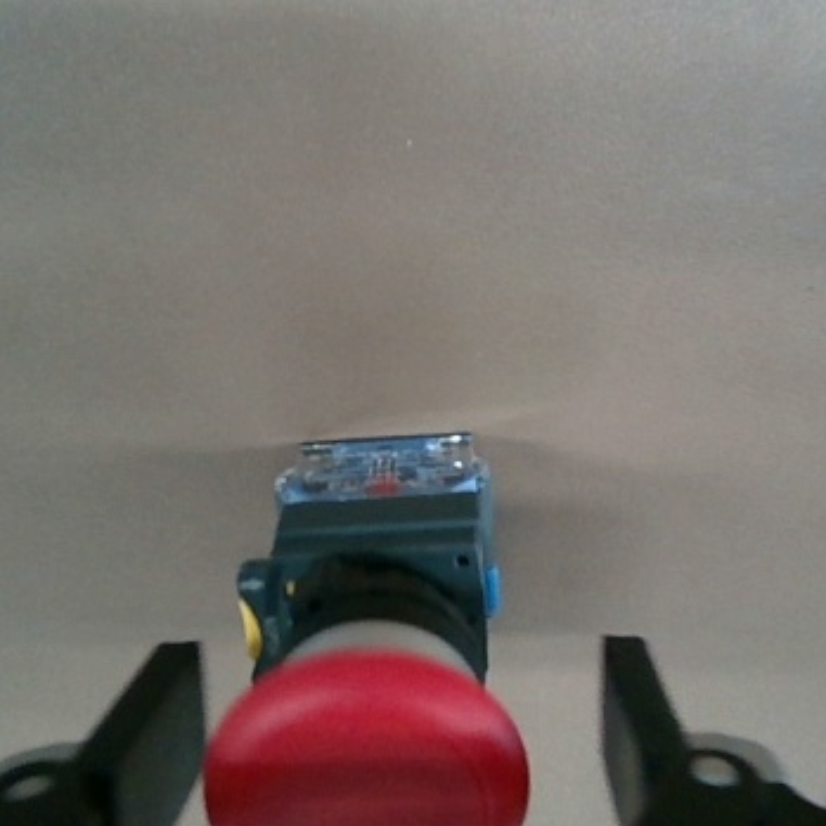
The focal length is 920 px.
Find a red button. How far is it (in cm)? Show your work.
Position in the image: (368, 770)
Opposite edges: (204, 770), (526, 770)
Apparent span = 526 - 204 = 322 px
Actual span ≈ 3.8 cm
Depth = focal length × actual span / apparent span = 920 × 3.8 / 322 = 10.9 cm
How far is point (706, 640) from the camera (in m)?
0.196
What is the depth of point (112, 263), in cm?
16.0
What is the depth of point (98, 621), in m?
0.186
